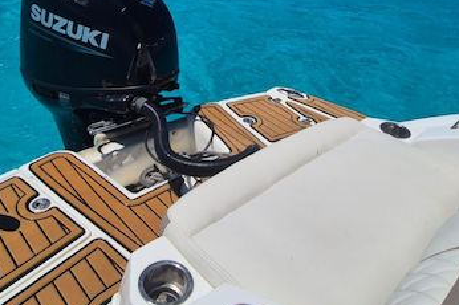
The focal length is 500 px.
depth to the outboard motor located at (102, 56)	1.582 m.
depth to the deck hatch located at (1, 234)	1.266 m.
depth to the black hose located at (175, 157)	1.353 m.
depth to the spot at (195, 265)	0.931 m.
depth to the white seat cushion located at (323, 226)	1.019 m.
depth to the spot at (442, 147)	1.353 m.
